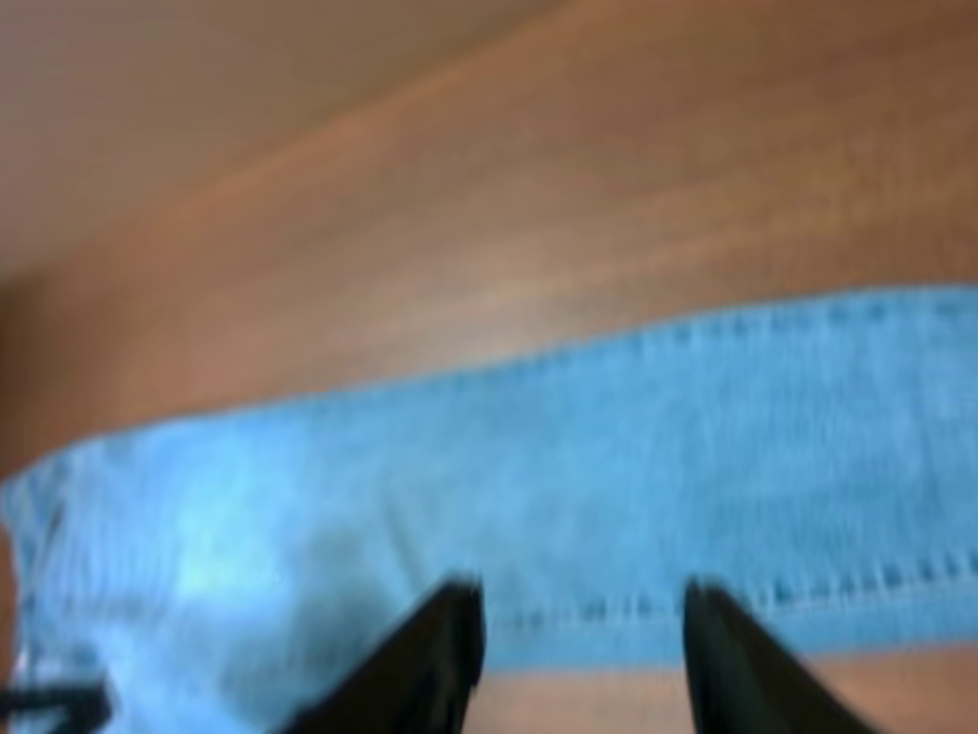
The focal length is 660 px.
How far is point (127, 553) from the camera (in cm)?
58.1
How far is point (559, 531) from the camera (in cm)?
36.2
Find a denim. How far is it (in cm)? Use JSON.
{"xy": [854, 451], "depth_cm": 29.1}
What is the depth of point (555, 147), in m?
0.395
